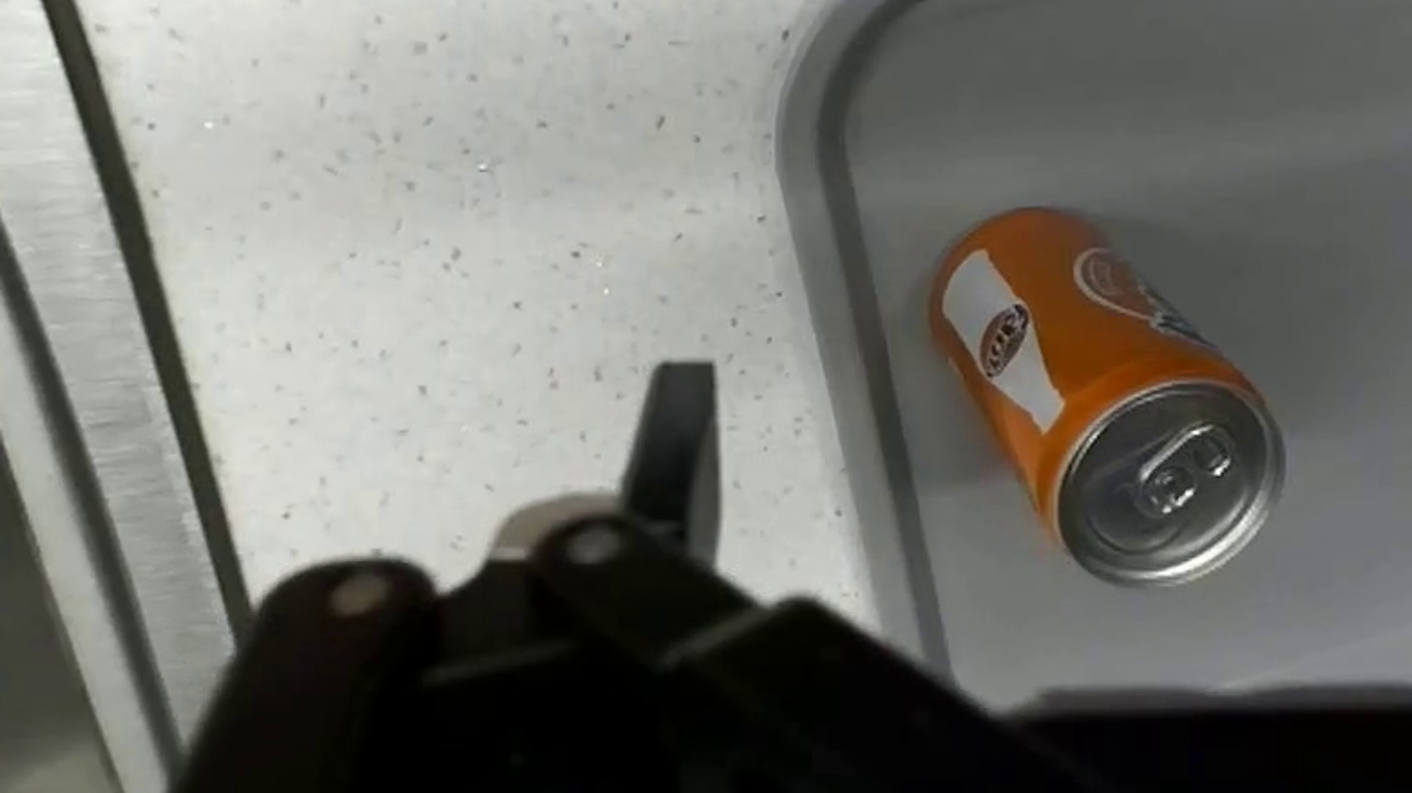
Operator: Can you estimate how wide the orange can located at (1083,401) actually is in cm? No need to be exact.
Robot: Something like 5 centimetres.
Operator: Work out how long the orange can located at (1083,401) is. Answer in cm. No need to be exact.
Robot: Maybe 11 centimetres.
